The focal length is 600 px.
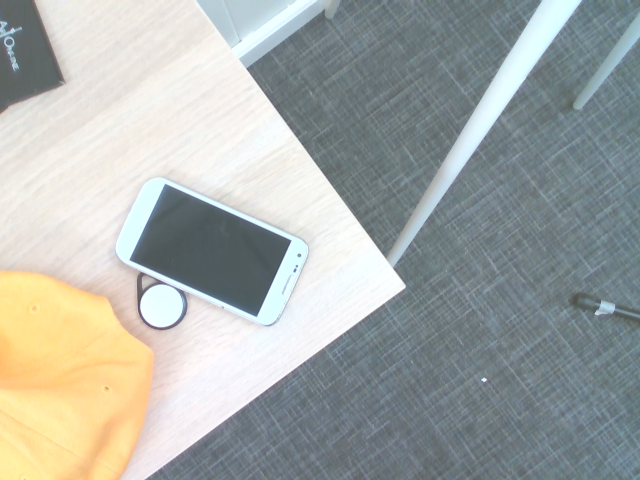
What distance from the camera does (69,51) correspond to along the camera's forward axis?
17.49 inches

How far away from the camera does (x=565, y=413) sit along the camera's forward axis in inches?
43.00

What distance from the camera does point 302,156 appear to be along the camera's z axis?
0.437m

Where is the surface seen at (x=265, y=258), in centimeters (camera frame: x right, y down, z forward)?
(-3.9, 1.7, 42.7)

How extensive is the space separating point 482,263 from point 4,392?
90.4 centimetres

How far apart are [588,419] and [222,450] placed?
655 millimetres

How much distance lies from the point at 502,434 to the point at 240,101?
88.1cm

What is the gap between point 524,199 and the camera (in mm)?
1114

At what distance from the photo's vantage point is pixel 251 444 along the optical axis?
1.093 m

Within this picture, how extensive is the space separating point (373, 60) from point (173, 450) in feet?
2.868

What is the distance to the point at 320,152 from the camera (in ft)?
3.693

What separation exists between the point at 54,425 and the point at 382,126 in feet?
2.901

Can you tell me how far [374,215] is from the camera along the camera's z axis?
1.118m

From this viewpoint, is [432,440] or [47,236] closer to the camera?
[47,236]

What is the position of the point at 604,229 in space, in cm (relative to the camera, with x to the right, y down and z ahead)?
(51.3, -1.0, 110.9)

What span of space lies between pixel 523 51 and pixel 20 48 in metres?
0.351

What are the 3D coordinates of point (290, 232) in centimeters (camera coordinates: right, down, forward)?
(-2.2, -0.2, 43.5)

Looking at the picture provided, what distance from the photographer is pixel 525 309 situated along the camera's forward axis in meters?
1.104

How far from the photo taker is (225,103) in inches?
17.33

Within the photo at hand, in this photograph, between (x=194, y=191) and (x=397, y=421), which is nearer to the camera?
(x=194, y=191)

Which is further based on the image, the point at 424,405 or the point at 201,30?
the point at 424,405
